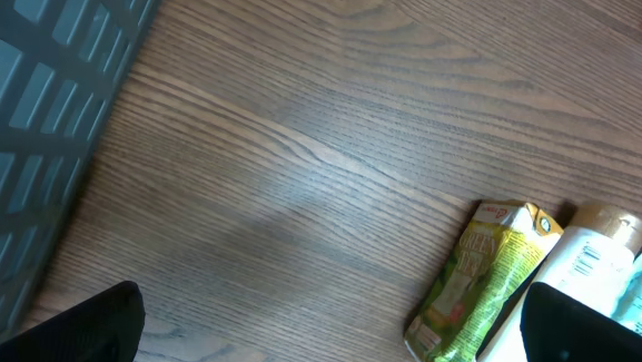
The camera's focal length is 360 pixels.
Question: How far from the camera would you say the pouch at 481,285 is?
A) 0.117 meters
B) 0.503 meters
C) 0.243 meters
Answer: C

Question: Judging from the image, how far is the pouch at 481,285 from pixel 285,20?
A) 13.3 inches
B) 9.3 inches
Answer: B

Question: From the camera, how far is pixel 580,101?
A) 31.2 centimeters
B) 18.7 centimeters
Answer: A

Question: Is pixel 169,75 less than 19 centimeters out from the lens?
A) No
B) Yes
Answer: A

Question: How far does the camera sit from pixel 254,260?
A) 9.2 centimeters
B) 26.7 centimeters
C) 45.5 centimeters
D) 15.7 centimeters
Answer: B

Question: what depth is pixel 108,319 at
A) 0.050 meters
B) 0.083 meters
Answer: B

